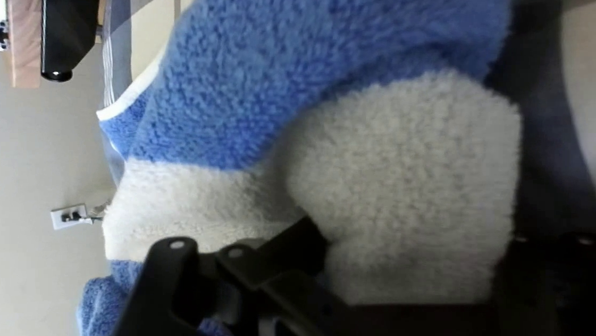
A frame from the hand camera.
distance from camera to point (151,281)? I'd estimate 3.9 inches.
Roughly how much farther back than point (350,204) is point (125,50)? The gap is 8.6 inches.
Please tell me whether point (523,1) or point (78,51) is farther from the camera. Point (78,51) is further away.
